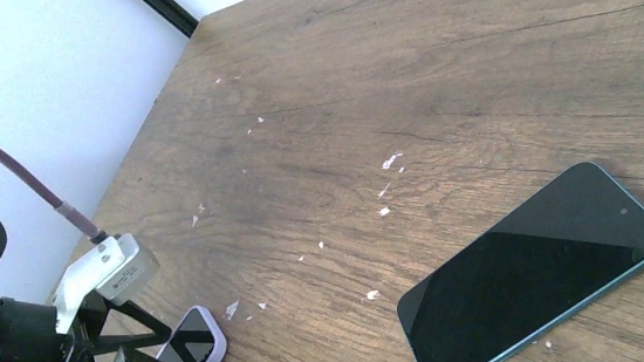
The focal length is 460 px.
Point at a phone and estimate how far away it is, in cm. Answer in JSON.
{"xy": [577, 238], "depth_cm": 24.1}
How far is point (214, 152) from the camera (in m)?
0.573
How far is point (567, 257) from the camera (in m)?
0.241
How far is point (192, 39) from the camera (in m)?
0.822
